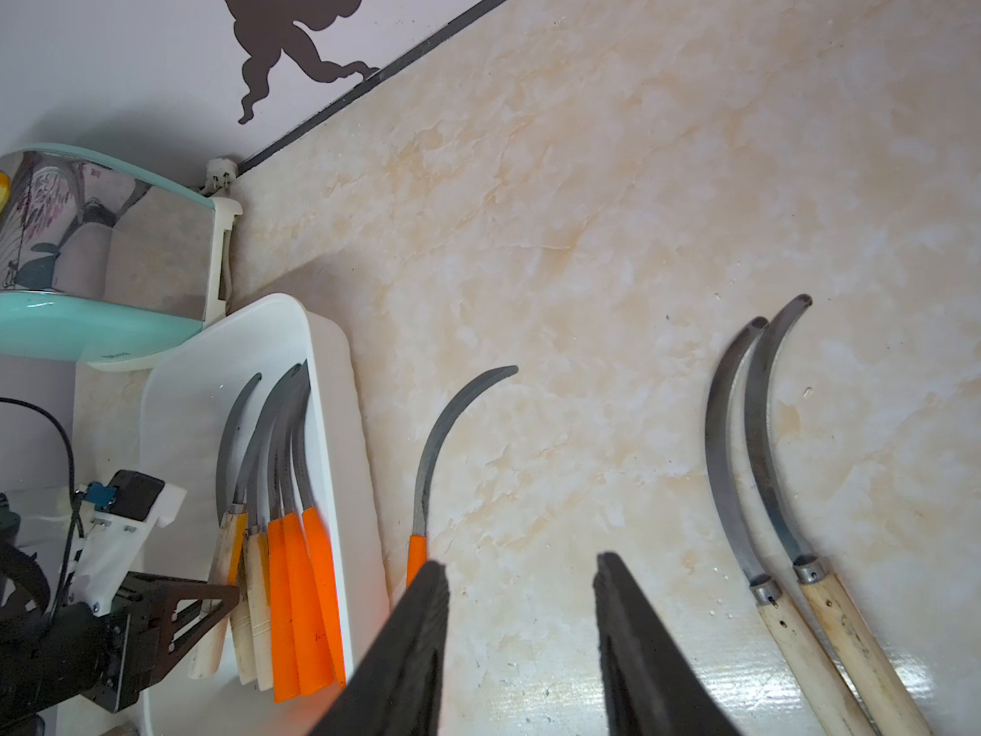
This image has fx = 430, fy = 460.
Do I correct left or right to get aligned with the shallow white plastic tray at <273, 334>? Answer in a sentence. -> Relative to my fingers, the shallow white plastic tray at <273, 334> is on my left.
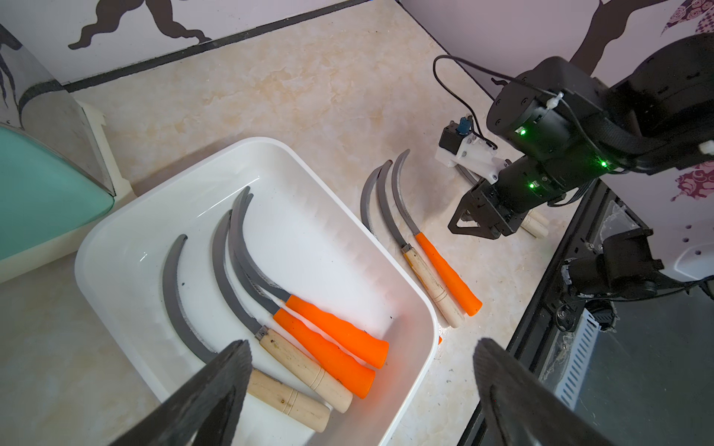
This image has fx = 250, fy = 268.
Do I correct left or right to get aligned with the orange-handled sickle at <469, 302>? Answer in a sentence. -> Relative to my fingers, the orange-handled sickle at <469, 302> is on my right.
